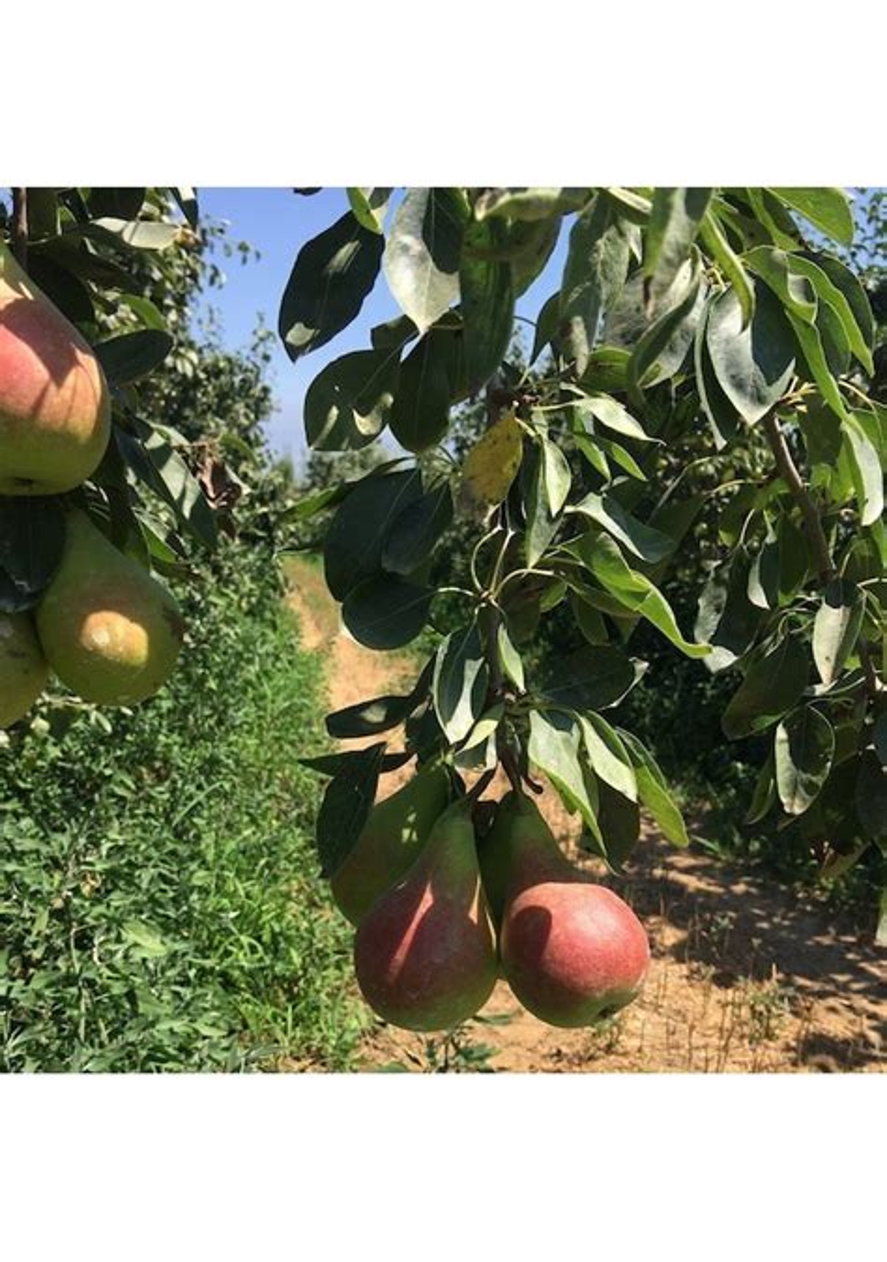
A gripper closing on the thin twig at (813, 527) needs an opening of about 0.6 centimetres.
The physical length of the pear at (431, 935) comes to roughly 10.3 centimetres.
The real-world width of the pear at (431, 935) is close to 5.9 centimetres.
